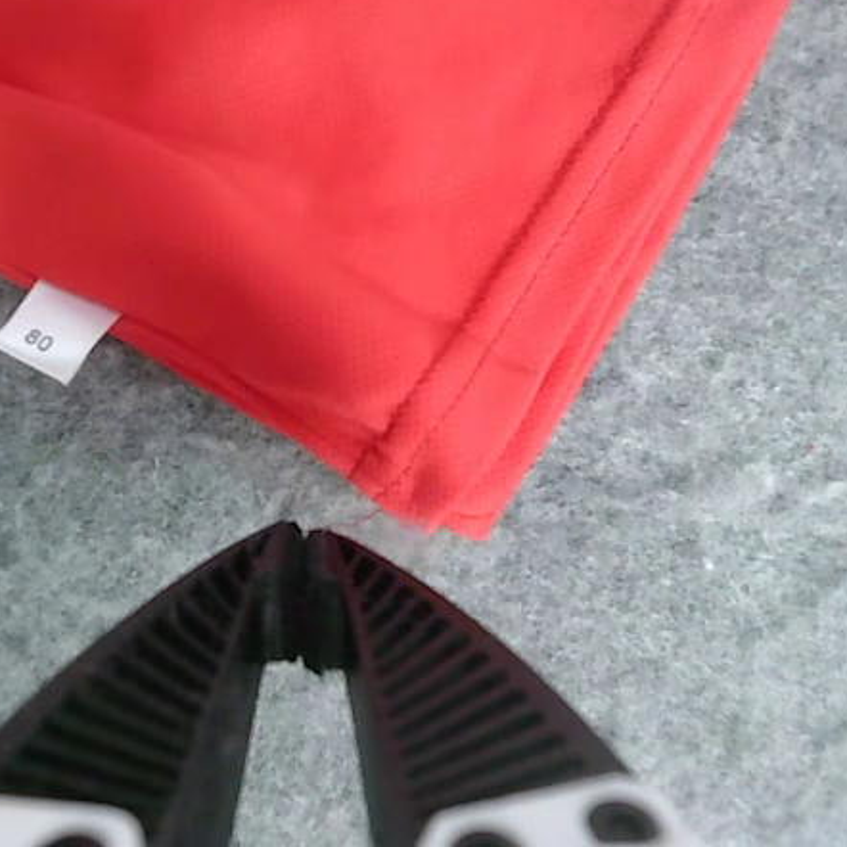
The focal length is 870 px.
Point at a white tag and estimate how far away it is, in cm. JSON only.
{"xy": [52, 334], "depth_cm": 16.5}
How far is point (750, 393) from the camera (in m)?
0.175
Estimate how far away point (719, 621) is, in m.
0.173
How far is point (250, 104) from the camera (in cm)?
16.9
